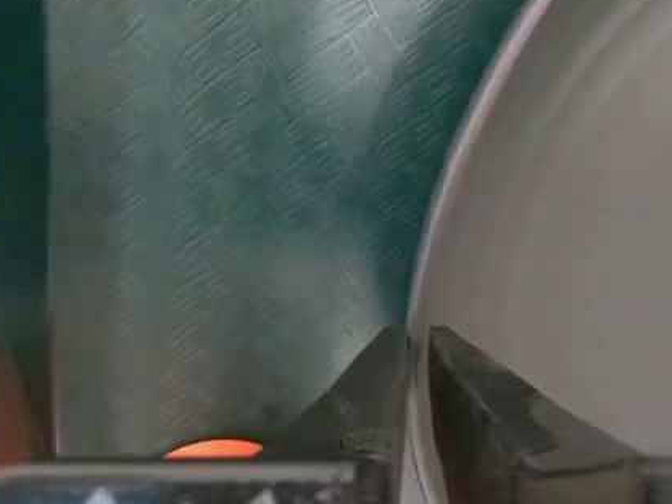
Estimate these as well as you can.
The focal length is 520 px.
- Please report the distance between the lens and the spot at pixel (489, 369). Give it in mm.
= 81
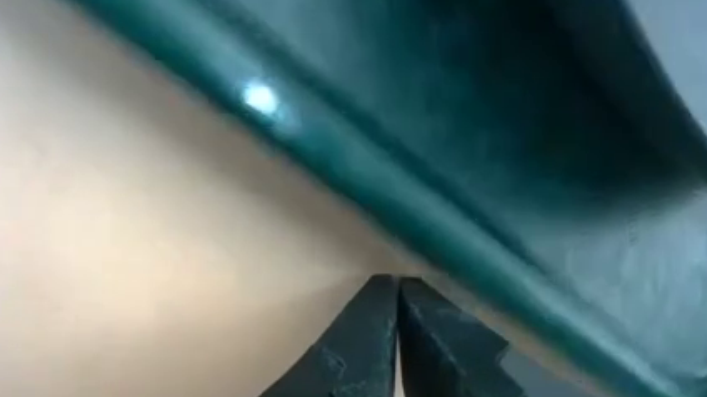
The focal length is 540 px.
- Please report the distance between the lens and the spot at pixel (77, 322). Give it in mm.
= 90
